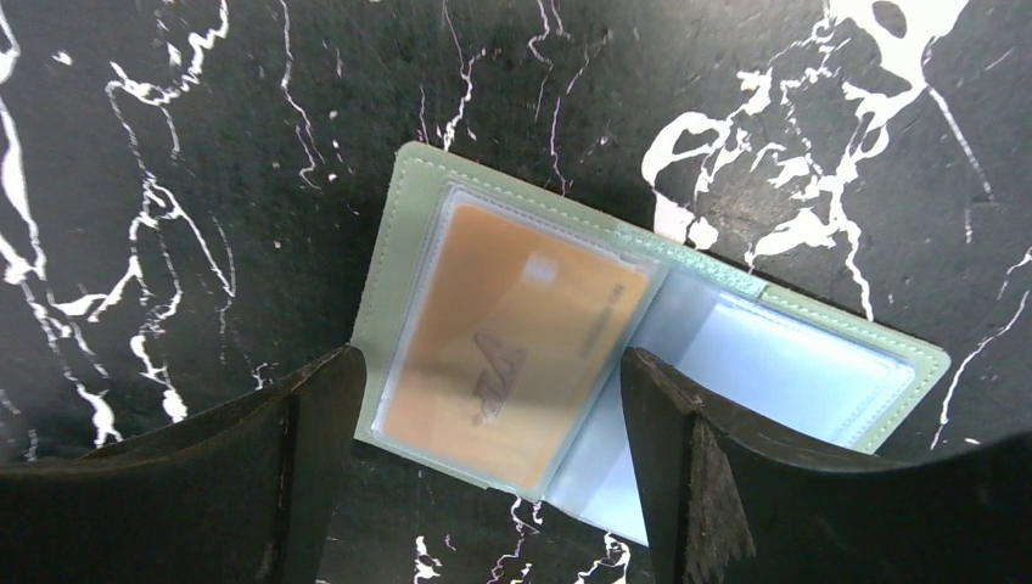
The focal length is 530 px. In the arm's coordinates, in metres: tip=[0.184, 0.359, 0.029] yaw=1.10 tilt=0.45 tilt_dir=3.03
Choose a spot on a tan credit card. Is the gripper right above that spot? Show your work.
Tan credit card: at (532, 301)
Where the gripper would land: (495, 343)
Offset right in the image ≈ 0.011 m
Offset up in the image ≈ 0.014 m
Image right, in the arm's axes = (cos(yaw), sin(yaw)) = (cos(1.10), sin(1.10)) = (0.454, 0.891)
Image up, in the arm's axes = (-sin(yaw), cos(yaw)) = (-0.891, 0.454)
Move = offset right * image right + offset up * image up = 0.011 * (0.454, 0.891) + 0.014 * (-0.891, 0.454) = (-0.007, 0.016) m
Target = tip + move = (0.184, 0.359) + (-0.007, 0.016) = (0.177, 0.375) m
Length of the move = sqrt((-0.007)^2 + 0.016^2) = 0.017 m
Lined up (within 0.02 m)? 0.017 < 0.02, so yes
